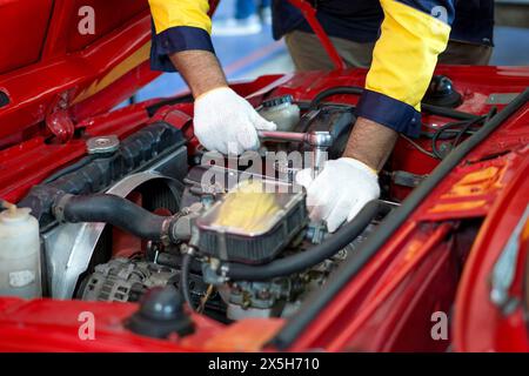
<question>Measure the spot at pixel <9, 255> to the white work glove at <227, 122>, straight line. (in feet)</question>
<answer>1.8 ft</answer>
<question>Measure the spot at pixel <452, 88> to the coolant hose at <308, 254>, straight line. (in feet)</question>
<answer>2.7 ft</answer>
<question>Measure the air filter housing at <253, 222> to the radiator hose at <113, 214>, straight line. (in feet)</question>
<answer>1.1 ft</answer>
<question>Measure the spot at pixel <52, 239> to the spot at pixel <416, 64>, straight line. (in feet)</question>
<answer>2.5 ft</answer>
